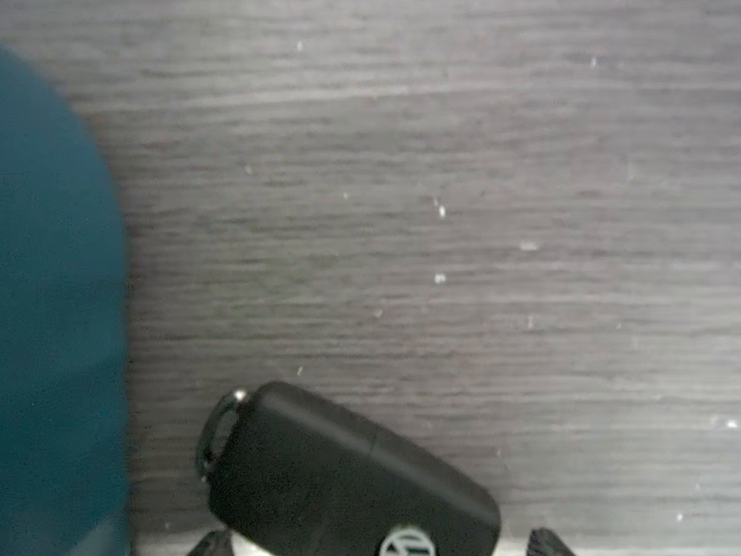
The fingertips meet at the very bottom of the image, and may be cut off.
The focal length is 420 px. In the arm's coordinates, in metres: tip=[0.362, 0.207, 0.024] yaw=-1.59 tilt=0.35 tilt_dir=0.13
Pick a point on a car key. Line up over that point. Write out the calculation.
Car key: pixel (332, 492)
Spot straight below the gripper: (396, 548)
Gap right in the picture ≈ -0.014 m
Gap up in the picture ≈ 0.013 m
Picture right, in the arm's axes = (cos(yaw), sin(yaw)) = (cos(-1.59), sin(-1.59)) = (-0.019, -1.000)
Picture up, in the arm's axes = (-sin(yaw), cos(yaw)) = (1.000, -0.019)
Move = gap right × picture right + gap up × picture up = -0.014 × (-0.019, -1.000) + 0.013 × (1.000, -0.019) = (0.013, 0.014) m
Target = tip + move = (0.362, 0.207) + (0.013, 0.014) = (0.375, 0.221) m
Distance to move = √(0.013² + 0.014²) = 0.019 m
Lined up already (within 0.02 m)? 0.019 < 0.02, so yes
